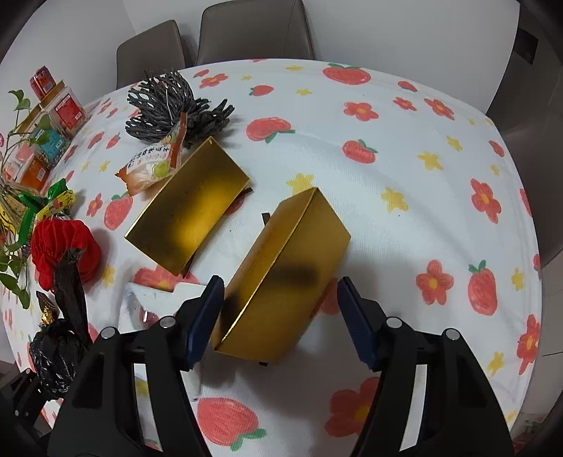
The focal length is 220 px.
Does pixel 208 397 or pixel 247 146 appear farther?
pixel 247 146

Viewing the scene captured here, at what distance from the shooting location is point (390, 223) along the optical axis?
0.158m

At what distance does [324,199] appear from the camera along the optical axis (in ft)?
0.376

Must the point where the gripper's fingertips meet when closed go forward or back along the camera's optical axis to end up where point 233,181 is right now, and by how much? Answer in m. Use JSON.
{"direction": "forward", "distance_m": 0.034}

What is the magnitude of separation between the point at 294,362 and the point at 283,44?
849 millimetres

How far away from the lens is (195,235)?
150 millimetres

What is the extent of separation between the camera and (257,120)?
229 mm

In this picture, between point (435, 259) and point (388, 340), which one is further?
point (435, 259)

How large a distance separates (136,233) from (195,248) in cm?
4.6

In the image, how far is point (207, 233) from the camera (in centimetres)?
16.9

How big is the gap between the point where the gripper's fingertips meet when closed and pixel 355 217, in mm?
80

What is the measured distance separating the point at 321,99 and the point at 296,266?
0.229 meters

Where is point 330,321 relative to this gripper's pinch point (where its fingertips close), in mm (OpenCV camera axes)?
(32, 28, 2)

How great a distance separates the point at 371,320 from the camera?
7.6 cm

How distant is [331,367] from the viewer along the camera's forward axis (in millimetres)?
118

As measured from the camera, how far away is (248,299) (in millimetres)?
95

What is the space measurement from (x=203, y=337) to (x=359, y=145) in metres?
0.208

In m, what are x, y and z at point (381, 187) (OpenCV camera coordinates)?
(0.088, -0.034, 0.173)

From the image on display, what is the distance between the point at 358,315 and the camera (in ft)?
0.273

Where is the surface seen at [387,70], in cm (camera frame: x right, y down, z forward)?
(42.4, -62.0, 61.9)

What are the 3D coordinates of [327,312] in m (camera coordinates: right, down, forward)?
(0.031, 0.058, 0.135)

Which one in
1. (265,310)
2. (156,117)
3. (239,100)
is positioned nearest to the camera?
(265,310)

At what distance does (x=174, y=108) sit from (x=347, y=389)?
1.001 ft

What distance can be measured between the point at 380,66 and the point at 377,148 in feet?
2.481

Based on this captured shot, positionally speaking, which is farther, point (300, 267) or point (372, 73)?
point (372, 73)

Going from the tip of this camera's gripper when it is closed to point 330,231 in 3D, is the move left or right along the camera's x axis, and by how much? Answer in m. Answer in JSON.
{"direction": "right", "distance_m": 0.027}

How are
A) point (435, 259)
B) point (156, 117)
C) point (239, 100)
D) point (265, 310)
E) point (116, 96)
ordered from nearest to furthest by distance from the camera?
point (265, 310) → point (435, 259) → point (156, 117) → point (239, 100) → point (116, 96)
